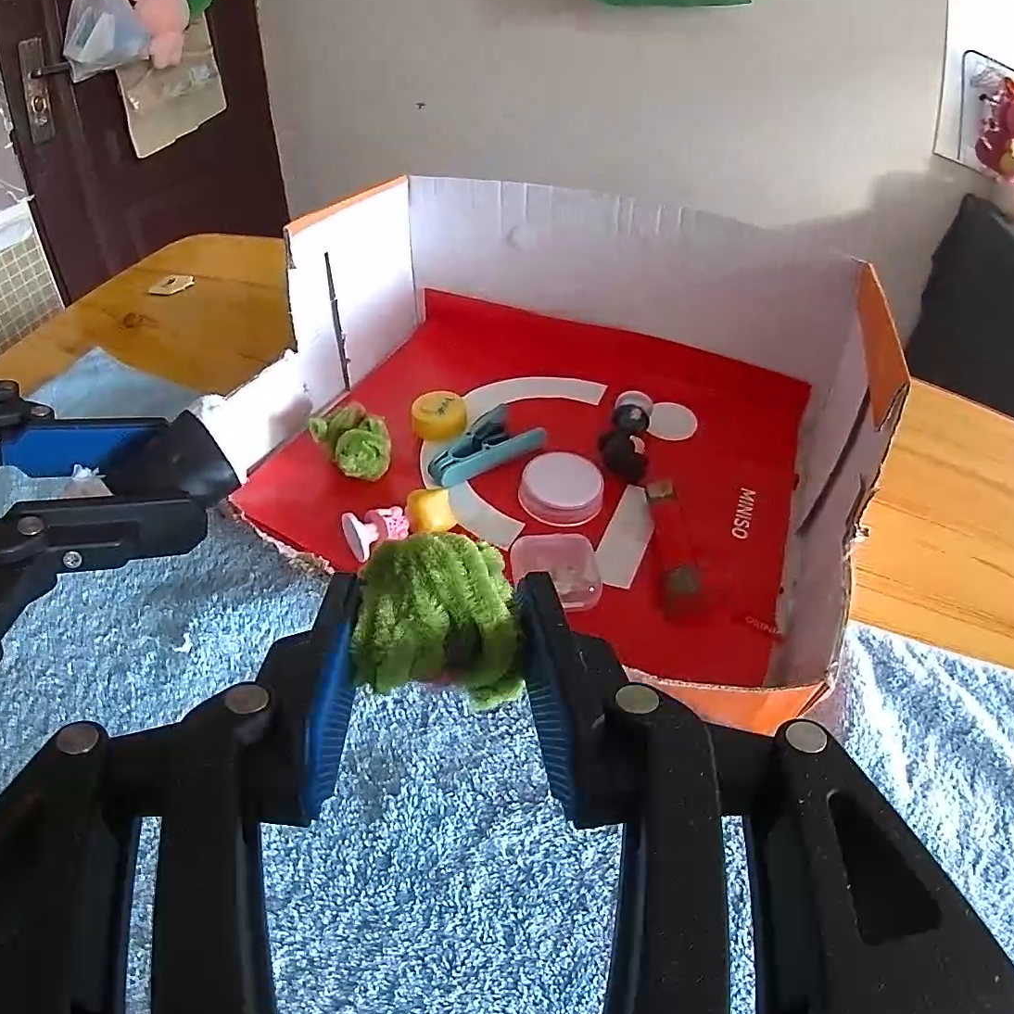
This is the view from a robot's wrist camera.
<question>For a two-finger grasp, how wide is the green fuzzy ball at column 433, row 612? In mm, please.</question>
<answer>30 mm.</answer>
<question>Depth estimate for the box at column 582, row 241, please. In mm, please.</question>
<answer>304 mm.</answer>
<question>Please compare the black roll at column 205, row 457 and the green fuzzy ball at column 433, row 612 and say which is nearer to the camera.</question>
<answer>The green fuzzy ball.</answer>
